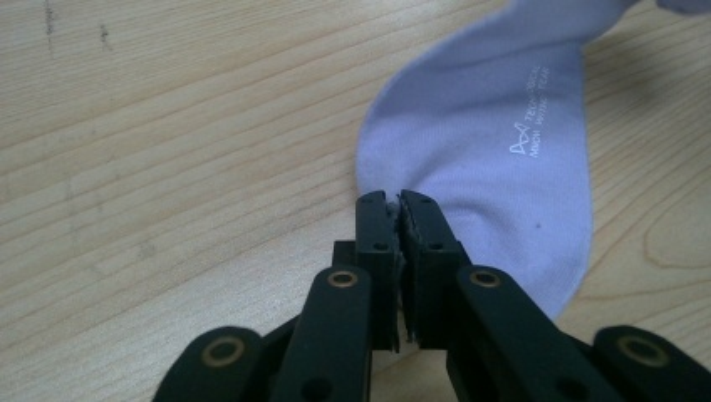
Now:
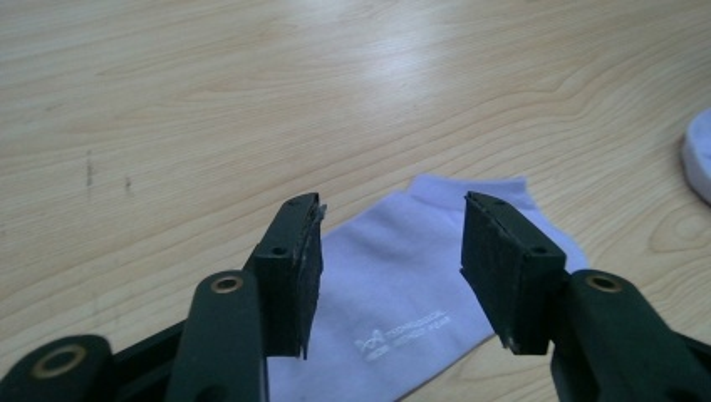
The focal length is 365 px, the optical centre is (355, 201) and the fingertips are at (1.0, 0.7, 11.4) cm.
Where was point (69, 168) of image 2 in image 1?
[20, 10]
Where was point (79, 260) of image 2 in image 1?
[42, 130]
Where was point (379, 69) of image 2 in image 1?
out of view
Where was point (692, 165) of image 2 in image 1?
out of view
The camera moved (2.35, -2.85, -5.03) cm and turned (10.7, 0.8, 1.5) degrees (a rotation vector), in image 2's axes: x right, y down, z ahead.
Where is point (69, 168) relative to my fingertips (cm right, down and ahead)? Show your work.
Same point in image 1: (20, 10)
Lens distortion: small
With the camera's turn undone = (20, 10) rotated by (-10.7, -0.8, -1.5) degrees = (32, 96)
Disparity in y = 96 − 168 = -72 px
Pixels from centre = 96 − 201 = -105 px
Depth = (focal length × move down − pixels from centre × move ahead) ÷ disparity = (365 × (-2.85) − (-105) × (-5.03)) ÷ (-72) = (-1040.25 − 528.15) ÷ (-72) = -1568.4 ÷ (-72) = 21.8 cm
Right of the camera ≈ -17.3 cm
Down from the camera ≈ -2.0 cm
Offset = (right, down, depth) − fingertips = (-17.3, -2.0, 21.8) − (1.0, 0.7, 11.4) = (-18.3, -2.7, 10.4) cm
Between the fingers? no
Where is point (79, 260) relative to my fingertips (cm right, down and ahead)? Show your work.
Same point in image 1: (42, 130)
Lens distortion: small
With the camera's turn undone = (42, 130) rotated by (-10.7, -0.8, -1.5) degrees = (37, 207)
Disparity in y = 207 − 260 = -53 px
Pixels from centre = 207 − 201 = 6 px
Depth = (focal length × move down − pixels from centre × move ahead) ÷ disparity = (365 × (-2.85) − 6 × (-5.03)) ÷ (-53) = (-1040.25 − (-30.18)) ÷ (-53) = -1010.07 ÷ (-53) = 19.1 cm
Right of the camera ≈ -14.6 cm
Down from the camera ≈ 3.1 cm
Offset = (right, down, depth) − fingertips = (-14.6, 3.1, 19.1) − (1.0, 0.7, 11.4) = (-15.6, 2.4, 7.7) cm
Between the fingers? no
